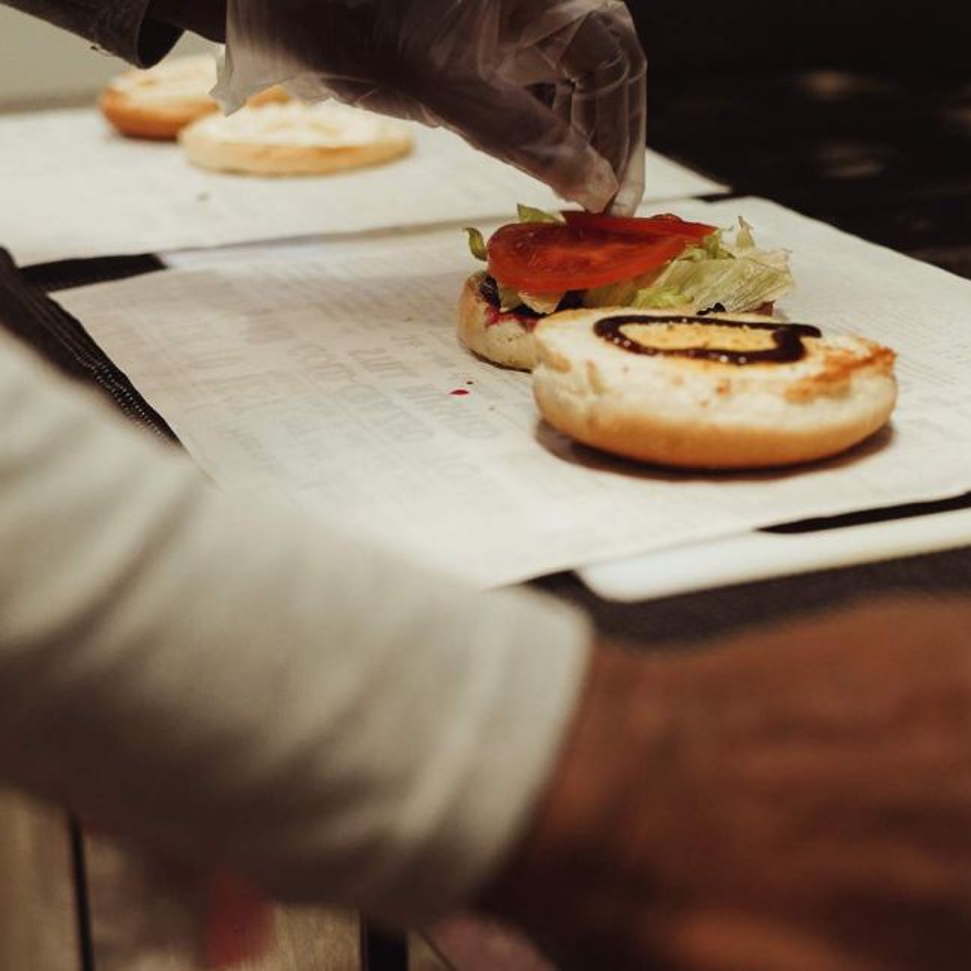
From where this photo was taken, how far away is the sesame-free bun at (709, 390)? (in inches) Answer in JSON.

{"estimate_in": 29.2}

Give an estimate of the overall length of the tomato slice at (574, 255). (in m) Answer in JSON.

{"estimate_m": 0.070}

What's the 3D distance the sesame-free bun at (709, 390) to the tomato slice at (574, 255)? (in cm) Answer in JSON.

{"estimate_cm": 13.6}

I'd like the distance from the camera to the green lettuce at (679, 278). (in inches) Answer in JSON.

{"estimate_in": 33.9}

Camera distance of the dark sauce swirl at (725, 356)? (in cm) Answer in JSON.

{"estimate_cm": 76.0}

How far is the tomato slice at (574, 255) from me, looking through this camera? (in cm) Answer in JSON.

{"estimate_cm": 85.7}

